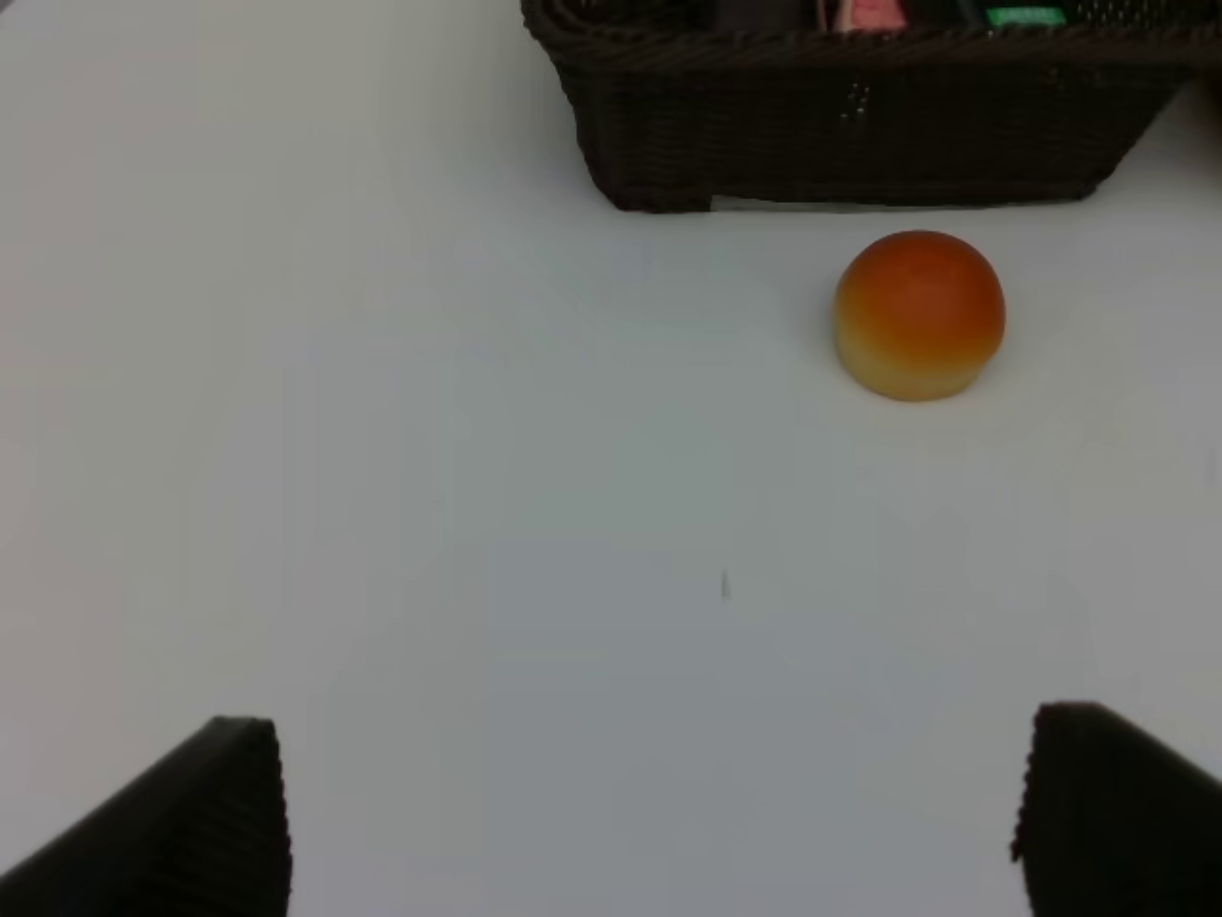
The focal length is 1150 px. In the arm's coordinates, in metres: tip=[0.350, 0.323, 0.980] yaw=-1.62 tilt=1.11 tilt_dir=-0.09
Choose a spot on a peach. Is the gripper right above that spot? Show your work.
Peach: at (919, 314)
Where the gripper would land: below the picture
Offset right in the picture: about 0.126 m
Offset up in the picture: about 0.273 m
Picture right, in the arm's axes = (cos(yaw), sin(yaw)) = (cos(-1.62), sin(-1.62)) = (-0.049, -0.999)
Picture up, in the arm's axes = (-sin(yaw), cos(yaw)) = (0.999, -0.049)
Move = offset right * picture right + offset up * picture up = 0.126 * (-0.049, -0.999) + 0.273 * (0.999, -0.049) = (0.267, -0.139) m
Goal = tip + move = (0.350, 0.323) + (0.267, -0.139) = (0.617, 0.184) m
Distance to move = sqrt(0.267^2 + (-0.139)^2) = 0.301 m
Lined up (within 0.02 m)? 0.301 >= 0.02, so no
